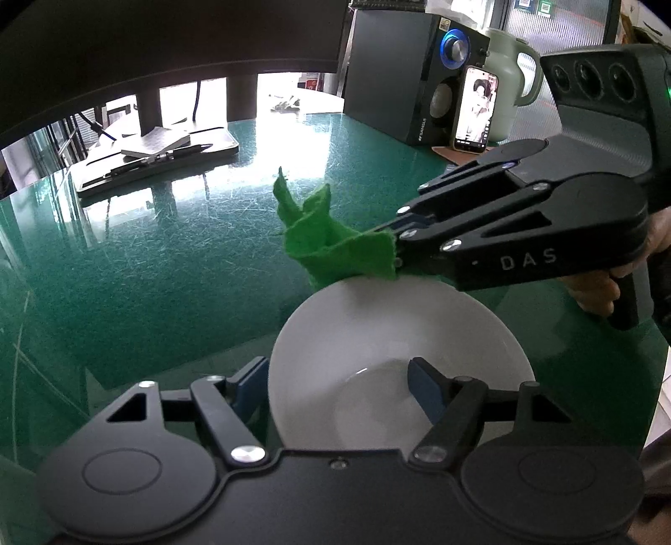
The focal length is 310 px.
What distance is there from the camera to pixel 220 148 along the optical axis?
0.35 m

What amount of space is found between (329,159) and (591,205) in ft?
1.11

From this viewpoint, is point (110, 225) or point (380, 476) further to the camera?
point (110, 225)

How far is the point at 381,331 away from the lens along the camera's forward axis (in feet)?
0.51

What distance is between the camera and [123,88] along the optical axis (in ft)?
0.80

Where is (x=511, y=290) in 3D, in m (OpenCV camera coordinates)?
(0.147, 0.001, 0.242)

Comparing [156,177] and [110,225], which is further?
[156,177]

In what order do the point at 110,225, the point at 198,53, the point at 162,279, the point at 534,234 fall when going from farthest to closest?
1. the point at 198,53
2. the point at 110,225
3. the point at 162,279
4. the point at 534,234

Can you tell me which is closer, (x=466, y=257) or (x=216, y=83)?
(x=466, y=257)

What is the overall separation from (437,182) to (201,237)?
0.19 metres

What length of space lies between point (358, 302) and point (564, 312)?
21.6cm

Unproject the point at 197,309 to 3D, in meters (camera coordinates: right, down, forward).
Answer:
(-0.094, 0.013, 0.189)

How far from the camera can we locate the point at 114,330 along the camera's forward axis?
16.5 centimetres

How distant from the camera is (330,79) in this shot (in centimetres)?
236.7

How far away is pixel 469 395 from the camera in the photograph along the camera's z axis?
8.6 centimetres

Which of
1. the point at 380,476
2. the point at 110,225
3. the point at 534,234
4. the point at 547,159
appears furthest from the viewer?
the point at 110,225

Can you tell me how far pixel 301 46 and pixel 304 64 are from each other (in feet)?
0.09

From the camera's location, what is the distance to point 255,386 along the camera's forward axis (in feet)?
0.38

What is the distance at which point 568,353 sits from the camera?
0.20 meters

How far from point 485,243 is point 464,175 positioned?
8.0 centimetres

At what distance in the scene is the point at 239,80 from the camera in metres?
0.54

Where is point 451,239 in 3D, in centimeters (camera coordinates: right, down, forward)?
(4.3, -2.0, 11.5)

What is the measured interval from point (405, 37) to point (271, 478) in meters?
0.54
